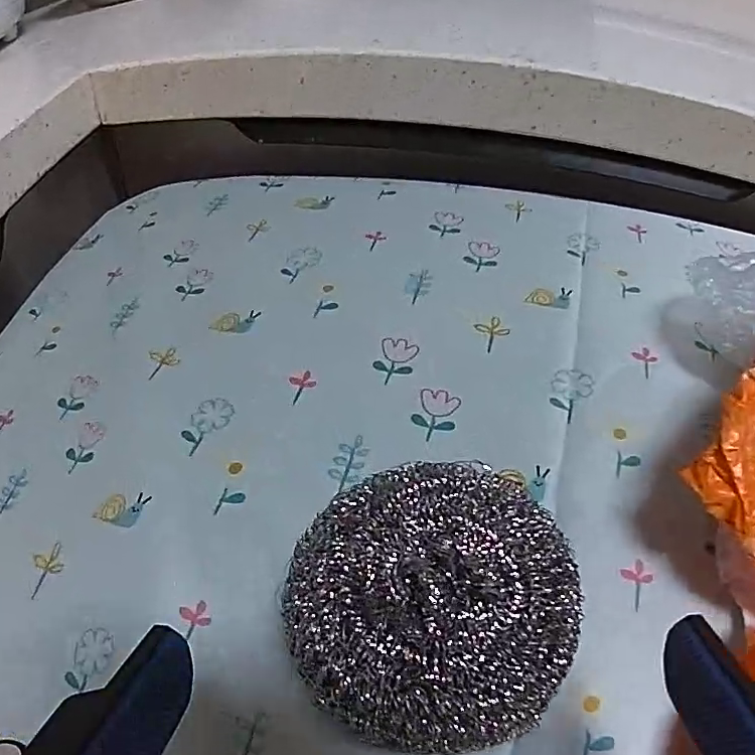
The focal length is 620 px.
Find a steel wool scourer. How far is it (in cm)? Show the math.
Position in the image: (432, 601)
Endpoints: (281, 609), (582, 609)
Span in the image = 582 - 281 = 301 px
Actual span ≈ 7.2 cm
Depth = focal length * actual span / span in the image = 620 * 7.2 / 301 = 14.8 cm
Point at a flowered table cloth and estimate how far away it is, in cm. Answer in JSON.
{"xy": [321, 359], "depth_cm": 23.6}
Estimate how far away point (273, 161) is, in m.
0.33
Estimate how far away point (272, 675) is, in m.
0.16
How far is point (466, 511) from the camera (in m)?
0.15
